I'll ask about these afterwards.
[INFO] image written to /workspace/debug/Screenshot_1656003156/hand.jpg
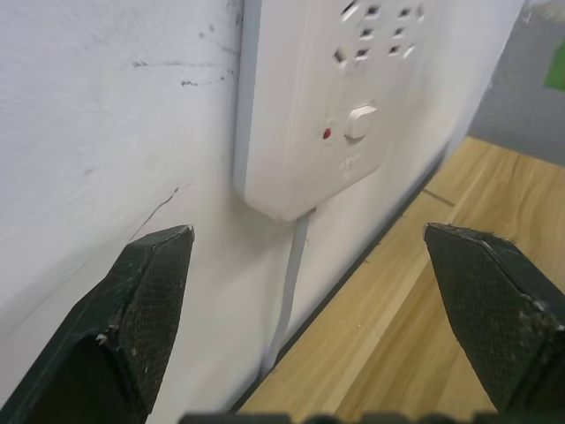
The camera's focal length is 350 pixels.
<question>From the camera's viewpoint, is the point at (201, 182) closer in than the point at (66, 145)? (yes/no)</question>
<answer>no</answer>
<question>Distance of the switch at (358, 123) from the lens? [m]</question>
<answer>0.150 meters</answer>
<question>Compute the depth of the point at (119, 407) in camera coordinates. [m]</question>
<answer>0.065 meters</answer>
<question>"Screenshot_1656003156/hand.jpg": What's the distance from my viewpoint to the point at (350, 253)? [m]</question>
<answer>0.339 meters</answer>
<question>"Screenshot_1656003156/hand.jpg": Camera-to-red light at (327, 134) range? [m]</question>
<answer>0.139 meters</answer>
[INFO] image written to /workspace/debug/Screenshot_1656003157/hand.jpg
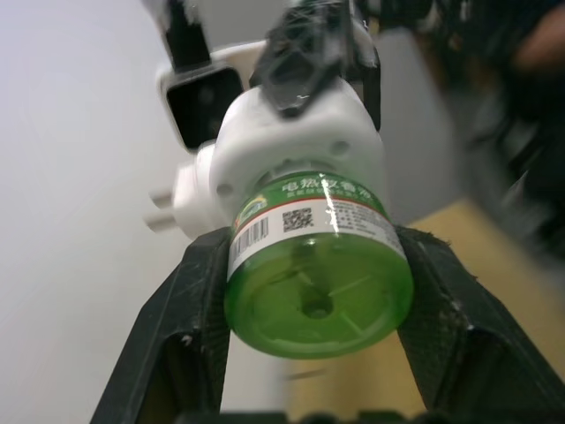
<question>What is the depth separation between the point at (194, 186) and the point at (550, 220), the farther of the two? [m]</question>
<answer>0.775 meters</answer>
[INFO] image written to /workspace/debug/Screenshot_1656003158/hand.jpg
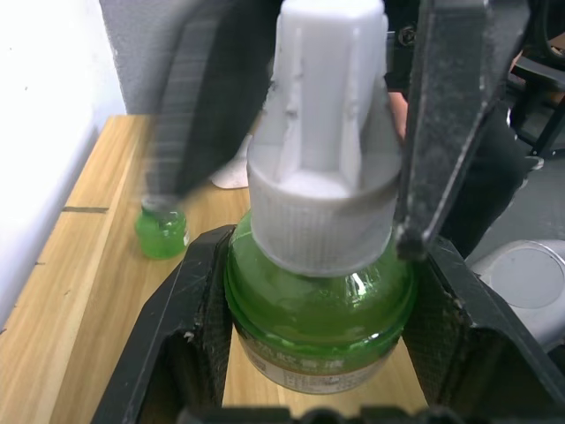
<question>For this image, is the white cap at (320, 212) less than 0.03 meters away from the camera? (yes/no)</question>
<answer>no</answer>
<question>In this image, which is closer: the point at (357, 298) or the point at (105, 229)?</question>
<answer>the point at (357, 298)</answer>
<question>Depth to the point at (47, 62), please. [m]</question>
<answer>0.361 meters</answer>
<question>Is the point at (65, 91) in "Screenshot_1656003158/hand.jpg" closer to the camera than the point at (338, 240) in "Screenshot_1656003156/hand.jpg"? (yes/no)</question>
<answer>no</answer>
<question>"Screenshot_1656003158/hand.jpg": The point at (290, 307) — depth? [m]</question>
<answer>0.063 meters</answer>
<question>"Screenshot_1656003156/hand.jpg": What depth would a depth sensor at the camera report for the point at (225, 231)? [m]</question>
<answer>0.153 meters</answer>
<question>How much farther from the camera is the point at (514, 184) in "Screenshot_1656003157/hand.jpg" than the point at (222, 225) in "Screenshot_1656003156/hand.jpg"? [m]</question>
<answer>0.773 meters</answer>
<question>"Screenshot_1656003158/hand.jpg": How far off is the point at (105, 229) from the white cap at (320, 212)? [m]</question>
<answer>0.311 meters</answer>
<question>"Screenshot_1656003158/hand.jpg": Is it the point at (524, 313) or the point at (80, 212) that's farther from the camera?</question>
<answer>the point at (80, 212)</answer>
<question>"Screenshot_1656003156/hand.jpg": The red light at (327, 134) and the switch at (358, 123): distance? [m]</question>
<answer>0.020 meters</answer>
